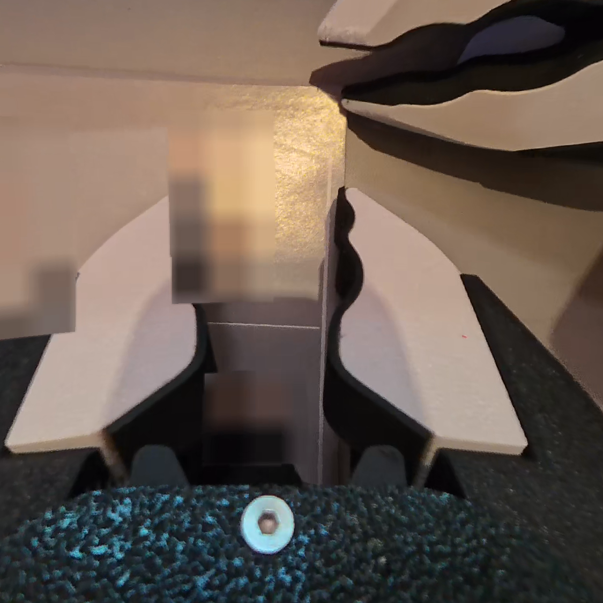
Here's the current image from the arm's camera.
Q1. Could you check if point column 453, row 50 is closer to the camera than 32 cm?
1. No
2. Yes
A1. 2.

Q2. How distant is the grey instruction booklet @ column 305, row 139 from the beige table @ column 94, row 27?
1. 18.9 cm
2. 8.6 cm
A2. 2.

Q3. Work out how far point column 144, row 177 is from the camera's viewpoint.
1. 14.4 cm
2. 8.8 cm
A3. 1.

